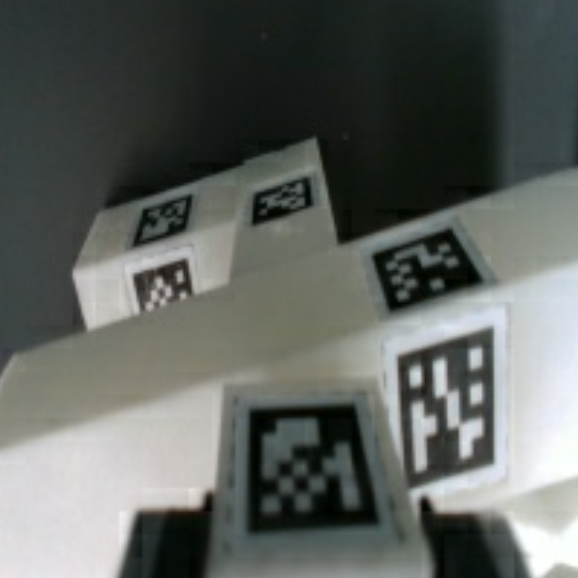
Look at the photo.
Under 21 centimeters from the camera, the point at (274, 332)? Yes
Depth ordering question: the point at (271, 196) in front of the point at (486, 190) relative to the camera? Yes
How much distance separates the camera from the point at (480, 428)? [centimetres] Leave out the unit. 10.4
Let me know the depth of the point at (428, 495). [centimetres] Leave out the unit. 10.7
